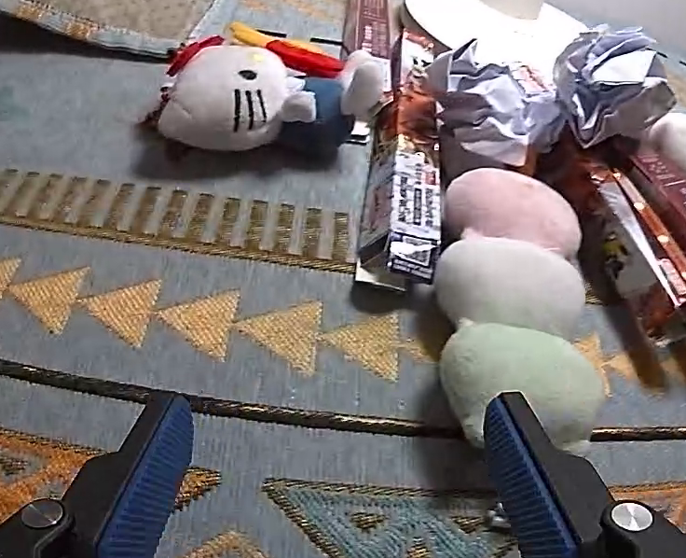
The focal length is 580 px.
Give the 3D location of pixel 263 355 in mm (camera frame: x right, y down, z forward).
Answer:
(-25, 24, 175)

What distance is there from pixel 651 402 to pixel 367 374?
11.0 cm

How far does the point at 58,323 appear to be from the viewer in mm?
167

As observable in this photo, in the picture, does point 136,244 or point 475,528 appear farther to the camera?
point 136,244

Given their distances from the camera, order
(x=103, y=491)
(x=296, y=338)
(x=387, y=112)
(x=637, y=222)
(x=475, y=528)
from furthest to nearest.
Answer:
(x=387, y=112), (x=637, y=222), (x=296, y=338), (x=475, y=528), (x=103, y=491)

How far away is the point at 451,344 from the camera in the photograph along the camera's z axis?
0.163m

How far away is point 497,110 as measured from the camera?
219 mm

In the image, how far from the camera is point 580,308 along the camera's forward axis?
0.596 feet

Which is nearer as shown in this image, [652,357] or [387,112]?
[652,357]

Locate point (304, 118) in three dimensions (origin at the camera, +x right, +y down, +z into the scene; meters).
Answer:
(-0.015, -0.062, 0.216)

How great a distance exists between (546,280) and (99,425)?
5.67 inches

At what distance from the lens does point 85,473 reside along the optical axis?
8.5 centimetres

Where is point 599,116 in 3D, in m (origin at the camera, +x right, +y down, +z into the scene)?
(0.106, -0.066, 0.212)

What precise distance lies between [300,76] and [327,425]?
14.9 cm

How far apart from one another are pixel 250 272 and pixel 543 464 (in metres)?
0.128

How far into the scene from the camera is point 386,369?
0.591 ft

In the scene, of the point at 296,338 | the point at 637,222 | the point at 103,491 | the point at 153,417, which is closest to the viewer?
the point at 103,491

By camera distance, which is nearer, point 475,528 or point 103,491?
point 103,491

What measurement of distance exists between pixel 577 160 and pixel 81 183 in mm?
202

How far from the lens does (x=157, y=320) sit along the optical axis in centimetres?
17.5

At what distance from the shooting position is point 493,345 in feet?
0.513

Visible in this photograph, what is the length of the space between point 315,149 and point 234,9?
0.470 ft

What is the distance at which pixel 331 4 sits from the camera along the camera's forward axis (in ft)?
1.140
